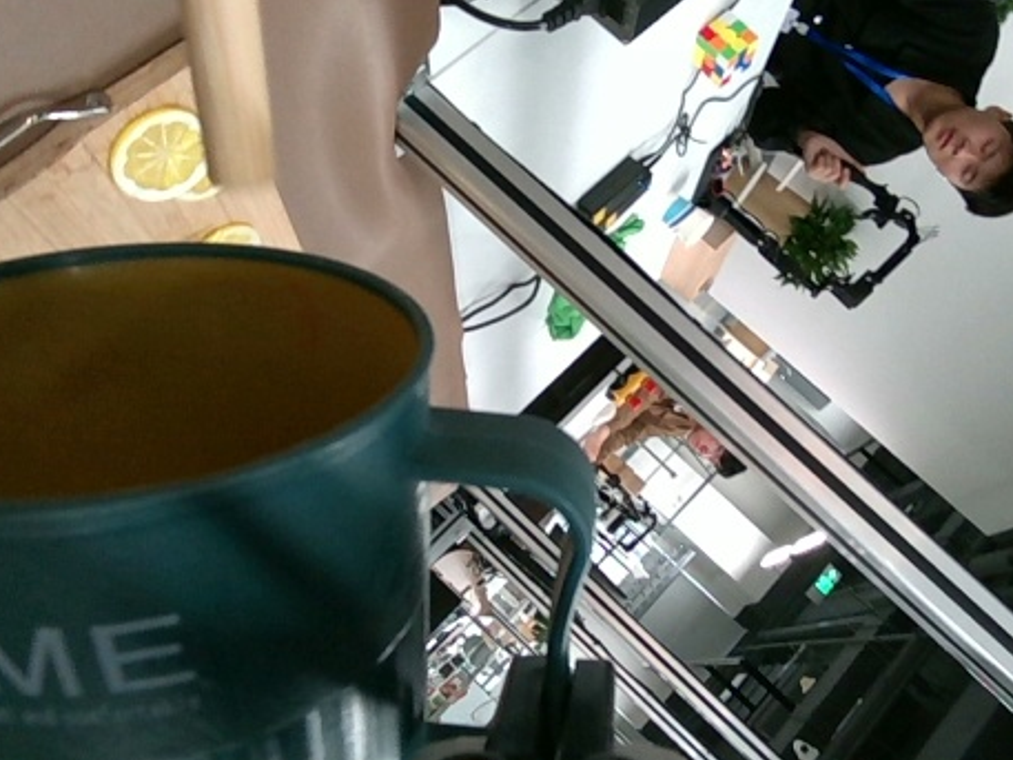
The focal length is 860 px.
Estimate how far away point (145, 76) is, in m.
0.44
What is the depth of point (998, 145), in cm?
167.0
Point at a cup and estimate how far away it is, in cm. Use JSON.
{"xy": [142, 603], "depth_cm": 9.5}
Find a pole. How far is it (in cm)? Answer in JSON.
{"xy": [222, 29], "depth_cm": 14.7}
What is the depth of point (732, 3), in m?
1.09
